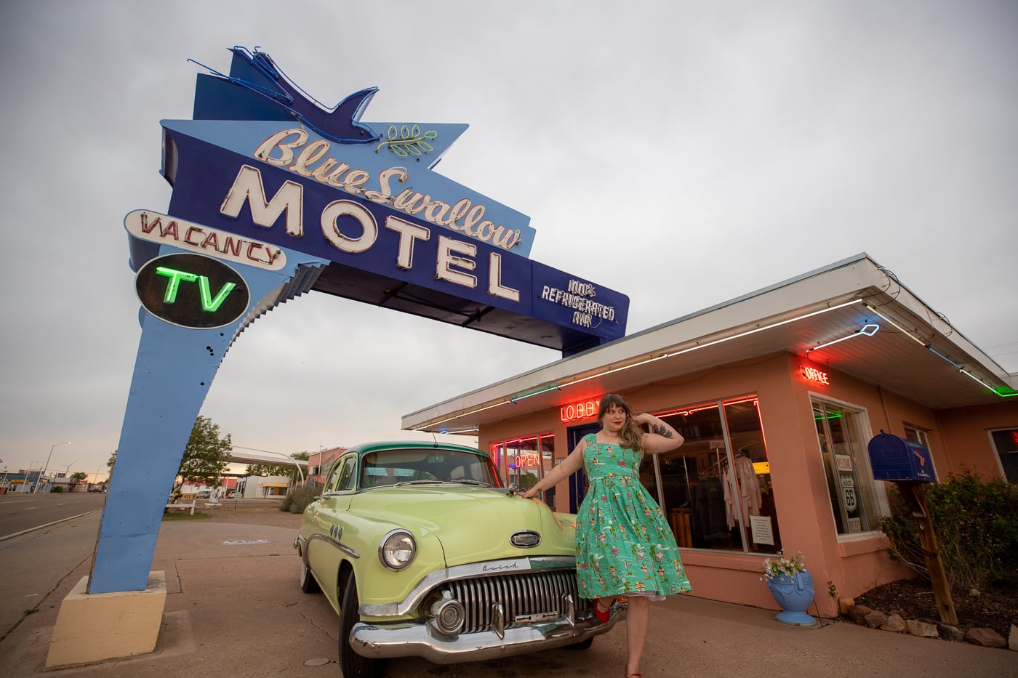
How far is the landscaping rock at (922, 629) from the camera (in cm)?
417.2
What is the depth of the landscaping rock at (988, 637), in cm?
386.1
